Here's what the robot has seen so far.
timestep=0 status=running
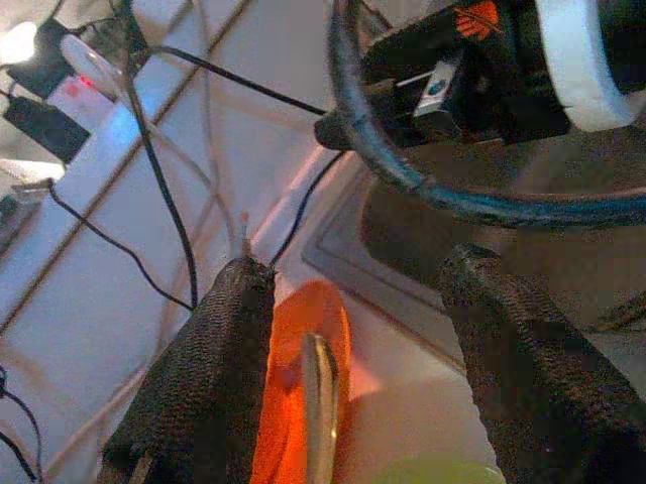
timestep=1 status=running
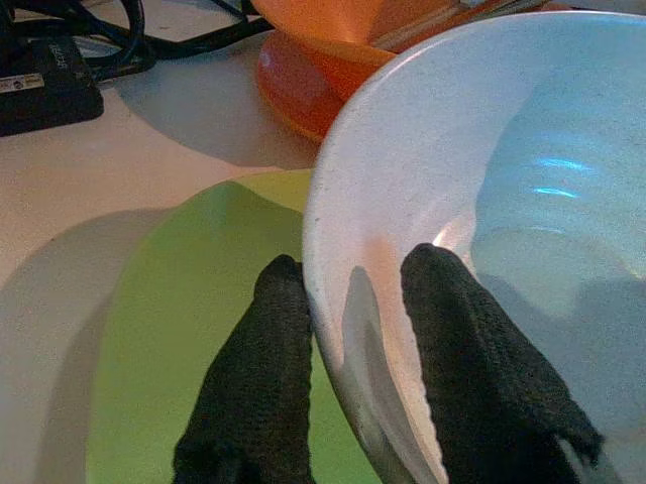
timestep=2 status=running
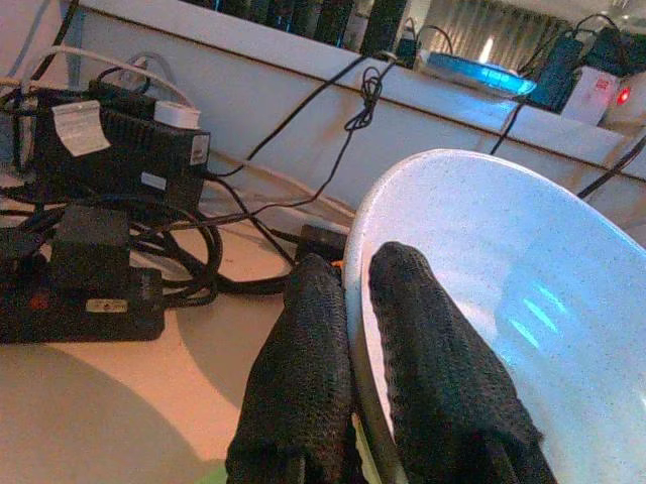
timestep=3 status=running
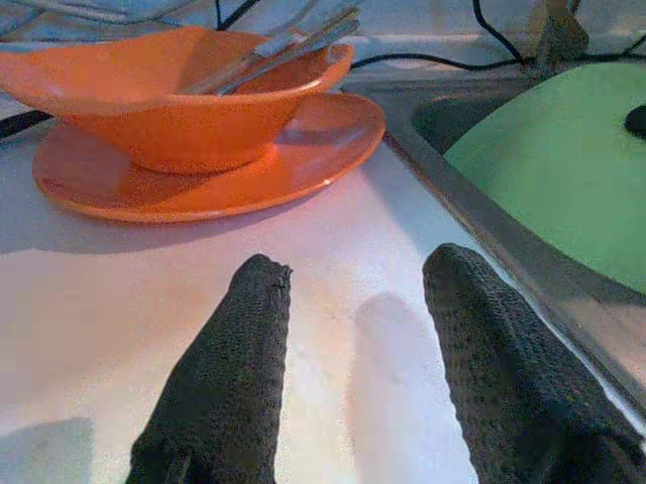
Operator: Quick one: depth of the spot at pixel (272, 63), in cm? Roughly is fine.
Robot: Somewhere near 26 centimeters.
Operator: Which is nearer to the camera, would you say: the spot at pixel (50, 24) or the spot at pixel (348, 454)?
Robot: The spot at pixel (348, 454), by the look of it.
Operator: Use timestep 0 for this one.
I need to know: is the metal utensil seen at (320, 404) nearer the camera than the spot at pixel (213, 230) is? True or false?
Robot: true
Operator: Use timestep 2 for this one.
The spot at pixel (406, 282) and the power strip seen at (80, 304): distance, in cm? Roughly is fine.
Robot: Estimated: 25 centimeters.
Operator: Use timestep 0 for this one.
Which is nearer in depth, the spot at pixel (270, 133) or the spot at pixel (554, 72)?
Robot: That's the spot at pixel (554, 72).
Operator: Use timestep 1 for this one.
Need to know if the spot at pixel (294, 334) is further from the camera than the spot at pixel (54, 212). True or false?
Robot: false
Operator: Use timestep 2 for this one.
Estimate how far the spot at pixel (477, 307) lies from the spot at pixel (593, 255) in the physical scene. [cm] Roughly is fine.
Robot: Just about 5 centimeters.
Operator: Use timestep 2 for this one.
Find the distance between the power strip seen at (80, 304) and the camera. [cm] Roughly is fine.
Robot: Its depth is about 25 centimeters.
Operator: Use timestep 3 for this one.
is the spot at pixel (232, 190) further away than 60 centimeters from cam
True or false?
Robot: false
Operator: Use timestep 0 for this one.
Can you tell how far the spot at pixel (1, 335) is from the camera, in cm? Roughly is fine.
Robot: 41 centimeters, roughly.
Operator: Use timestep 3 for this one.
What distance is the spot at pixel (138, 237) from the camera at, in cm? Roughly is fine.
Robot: About 19 centimeters.
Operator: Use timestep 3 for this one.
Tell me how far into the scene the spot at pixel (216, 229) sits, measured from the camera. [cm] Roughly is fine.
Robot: Estimated at 20 centimeters.
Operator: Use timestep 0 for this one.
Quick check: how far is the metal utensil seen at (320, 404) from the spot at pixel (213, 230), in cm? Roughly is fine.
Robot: Close to 28 centimeters.
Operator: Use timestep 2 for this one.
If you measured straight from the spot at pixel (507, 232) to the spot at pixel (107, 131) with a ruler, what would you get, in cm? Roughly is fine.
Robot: That's roughly 39 centimeters.
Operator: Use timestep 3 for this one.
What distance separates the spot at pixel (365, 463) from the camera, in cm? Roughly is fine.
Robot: The camera is 11 centimeters from the spot at pixel (365, 463).
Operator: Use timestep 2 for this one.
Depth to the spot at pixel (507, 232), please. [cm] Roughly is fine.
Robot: That's 17 centimeters.
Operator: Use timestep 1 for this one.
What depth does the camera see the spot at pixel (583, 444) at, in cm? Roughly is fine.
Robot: Estimated at 5 centimeters.
